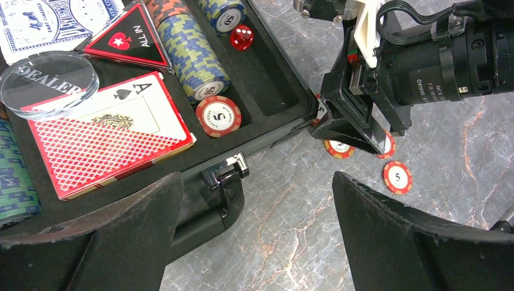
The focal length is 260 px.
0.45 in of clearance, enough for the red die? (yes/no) No.
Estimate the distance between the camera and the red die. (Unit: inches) Roughly 10.0 in.
